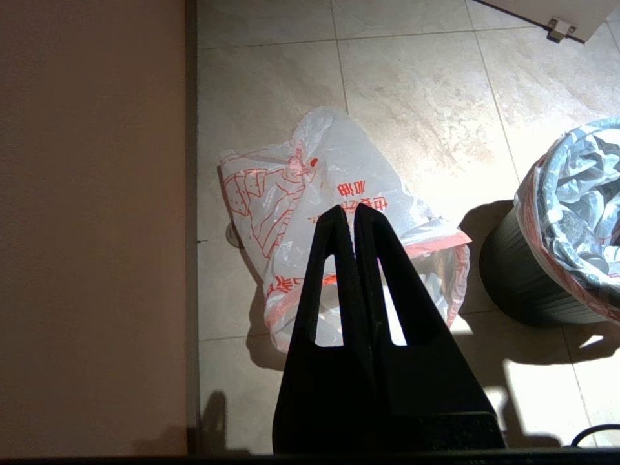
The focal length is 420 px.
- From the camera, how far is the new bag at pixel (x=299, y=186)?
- 25 inches
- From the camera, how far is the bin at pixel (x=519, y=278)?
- 24 inches
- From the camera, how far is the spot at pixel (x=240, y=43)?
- 35 inches
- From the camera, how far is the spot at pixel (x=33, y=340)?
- 9 inches
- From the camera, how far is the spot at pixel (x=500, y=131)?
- 33 inches
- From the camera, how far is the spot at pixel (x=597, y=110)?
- 33 inches
